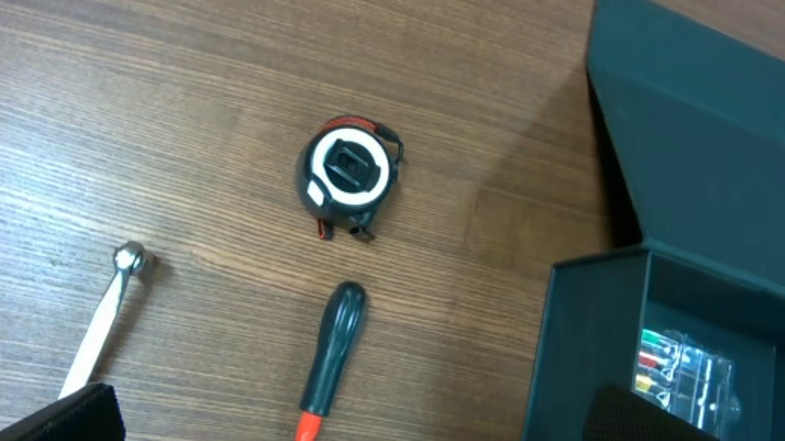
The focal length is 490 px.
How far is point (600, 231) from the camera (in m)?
0.351
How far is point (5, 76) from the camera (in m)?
0.276
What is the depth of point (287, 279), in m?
0.293
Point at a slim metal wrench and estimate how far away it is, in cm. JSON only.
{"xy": [132, 256], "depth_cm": 24.4}
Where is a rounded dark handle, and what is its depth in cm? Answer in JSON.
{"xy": [344, 315], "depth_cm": 27.8}
